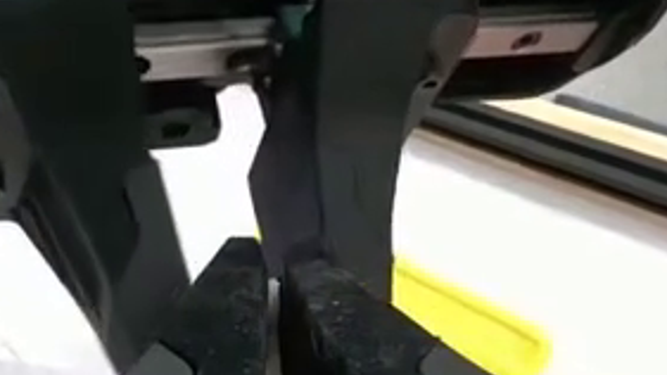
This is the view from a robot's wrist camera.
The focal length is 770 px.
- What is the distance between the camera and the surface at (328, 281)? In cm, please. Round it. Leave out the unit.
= 9
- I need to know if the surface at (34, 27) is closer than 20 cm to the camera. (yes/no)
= Yes
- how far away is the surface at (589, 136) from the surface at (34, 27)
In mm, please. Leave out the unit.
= 353
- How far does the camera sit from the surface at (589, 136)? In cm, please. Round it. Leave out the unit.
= 41
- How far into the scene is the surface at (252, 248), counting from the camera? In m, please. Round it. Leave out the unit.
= 0.10
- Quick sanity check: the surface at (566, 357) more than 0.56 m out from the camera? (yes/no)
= No
